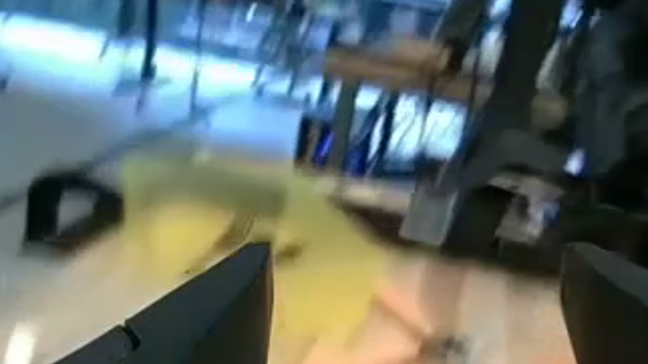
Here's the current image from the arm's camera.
Measured from the camera, the point at (145,1) is 452.7 cm away.
Judging by eye, the point at (302,7) is 422.9 cm from the camera.
The distance from the camera to the point at (329,334) is 54.6 cm.
Comparing the point at (282,232) and the point at (540,89), the smaller distance from the camera belongs to the point at (540,89).
The point at (13,338) appears at a camera distance of 45.0 cm.
Judging by eye, the point at (131,97) is 430.0 cm from the camera.
Measured point to point, the point at (329,334) and the point at (13,338) are 23.4 cm apart.
The 3D distance between the point at (145,1) and the point at (282,232) comes to 420.2 cm.
